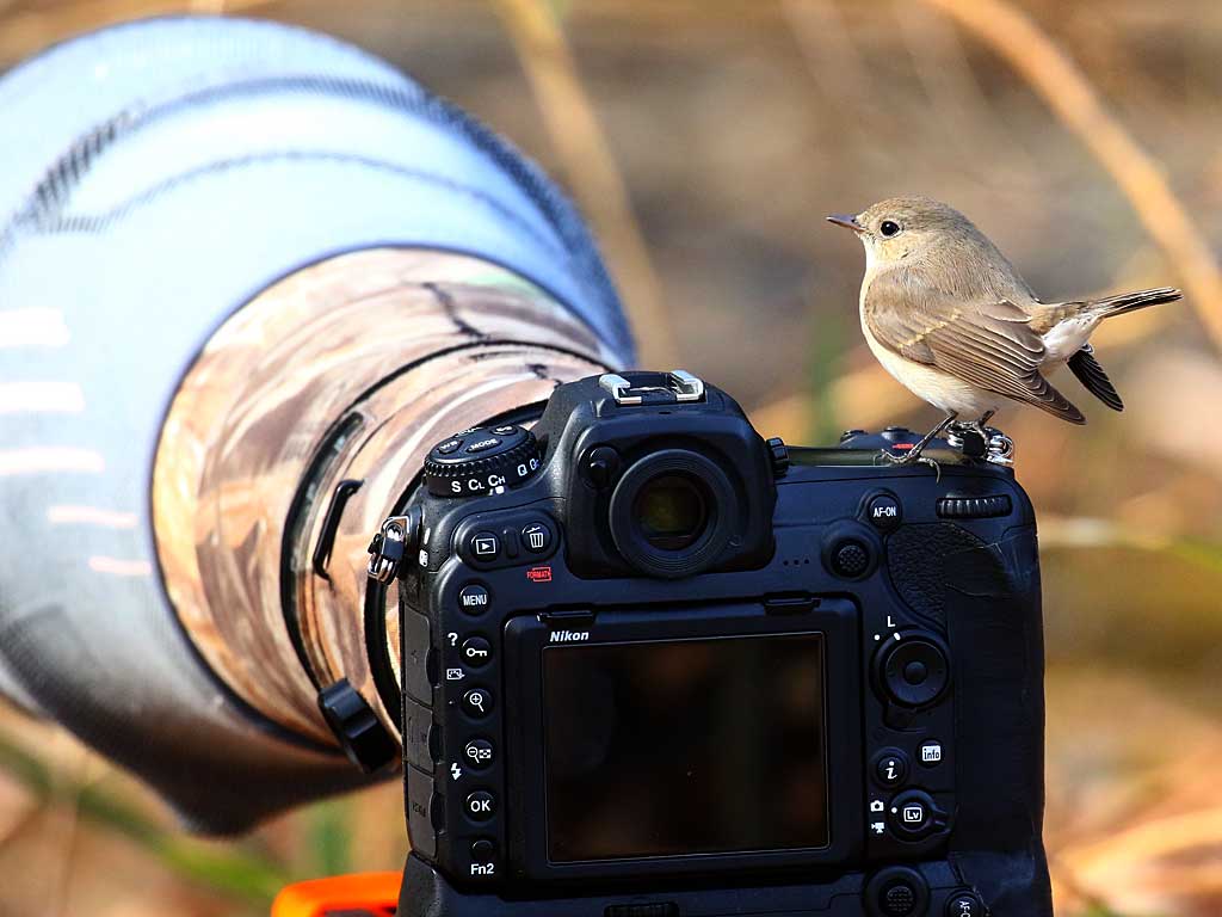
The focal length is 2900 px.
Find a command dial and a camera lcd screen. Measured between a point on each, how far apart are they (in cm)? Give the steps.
Command dial: pixel (481, 461), depth ≈ 66.7 cm
Camera lcd screen: pixel (684, 746), depth ≈ 66.7 cm
Gap in the image plane ≈ 8.0 cm
Depth gap = 66.7 - 66.7 = 0.0 cm
Total distance = √(gap in the image plane² + depth gap²) = √(8.0² + 0.0²) = 8.0 cm
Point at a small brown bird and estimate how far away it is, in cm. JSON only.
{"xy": [971, 317], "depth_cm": 75.3}
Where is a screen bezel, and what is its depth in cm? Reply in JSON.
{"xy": [683, 628], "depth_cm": 66.2}
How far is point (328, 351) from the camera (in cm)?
79.4
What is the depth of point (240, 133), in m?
0.885
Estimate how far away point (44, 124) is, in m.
0.901
